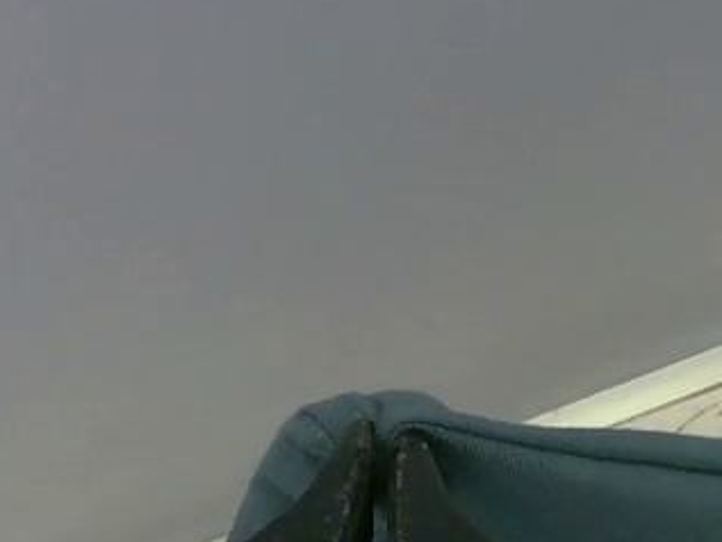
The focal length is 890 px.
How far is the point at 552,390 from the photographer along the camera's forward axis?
432 millimetres

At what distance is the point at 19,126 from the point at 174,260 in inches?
2.68

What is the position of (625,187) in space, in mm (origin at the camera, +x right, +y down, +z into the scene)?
(99, -31, 328)

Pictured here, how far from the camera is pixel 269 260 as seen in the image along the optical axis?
0.300 meters

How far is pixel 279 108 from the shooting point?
10.01 inches

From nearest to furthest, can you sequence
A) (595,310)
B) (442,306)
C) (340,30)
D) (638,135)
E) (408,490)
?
(408,490) → (340,30) → (638,135) → (442,306) → (595,310)

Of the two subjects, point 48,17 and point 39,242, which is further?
point 39,242

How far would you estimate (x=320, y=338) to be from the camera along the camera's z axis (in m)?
0.342

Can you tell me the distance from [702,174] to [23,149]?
23.9 centimetres

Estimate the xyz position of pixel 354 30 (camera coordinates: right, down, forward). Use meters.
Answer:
(-0.001, -0.064, 0.242)

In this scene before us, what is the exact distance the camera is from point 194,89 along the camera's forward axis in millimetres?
242

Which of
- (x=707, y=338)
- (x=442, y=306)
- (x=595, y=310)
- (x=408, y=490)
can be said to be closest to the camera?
(x=408, y=490)

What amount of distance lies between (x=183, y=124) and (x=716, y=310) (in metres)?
0.288

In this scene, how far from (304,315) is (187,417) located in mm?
69

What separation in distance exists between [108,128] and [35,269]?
0.185 feet

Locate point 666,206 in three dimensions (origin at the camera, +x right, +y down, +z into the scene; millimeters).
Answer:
(121, -26, 346)

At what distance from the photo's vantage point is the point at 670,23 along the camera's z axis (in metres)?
0.273

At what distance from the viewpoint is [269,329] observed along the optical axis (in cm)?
32.7

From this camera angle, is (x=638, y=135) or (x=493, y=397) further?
(x=493, y=397)

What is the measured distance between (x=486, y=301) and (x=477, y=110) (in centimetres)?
10.1

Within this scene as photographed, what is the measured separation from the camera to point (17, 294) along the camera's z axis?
10.95 inches

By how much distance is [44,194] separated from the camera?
0.829ft

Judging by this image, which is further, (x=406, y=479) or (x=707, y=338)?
(x=707, y=338)
